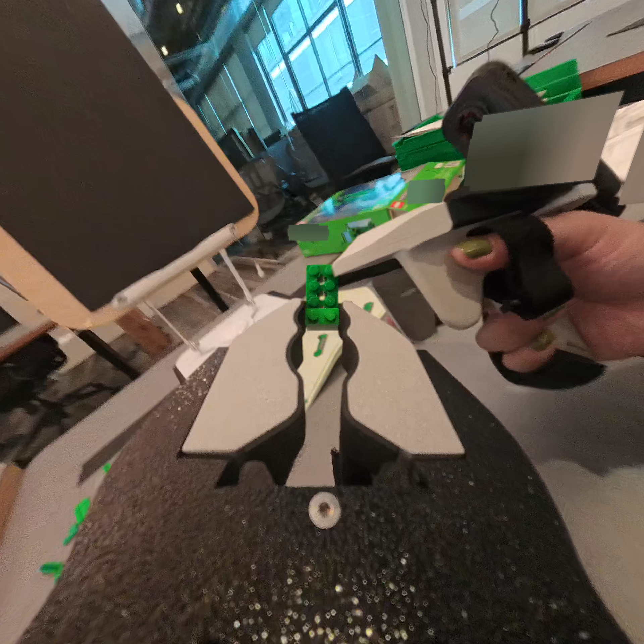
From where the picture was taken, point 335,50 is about 408.8 centimetres away.
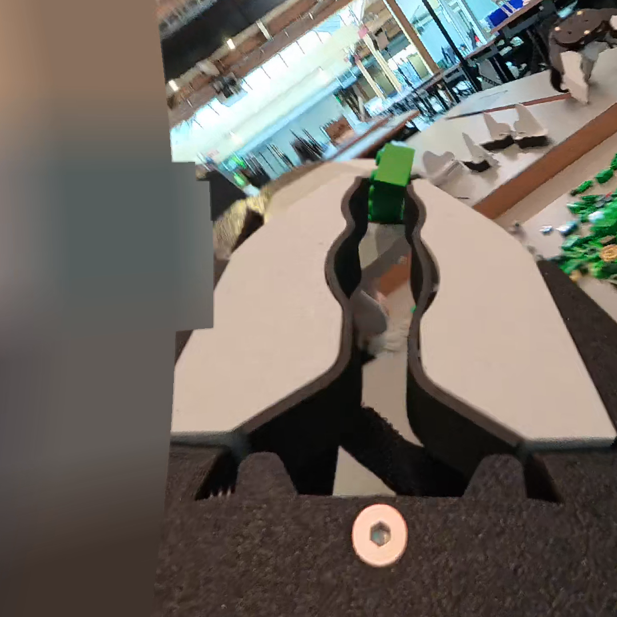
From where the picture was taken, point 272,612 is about 5.2 centimetres away.
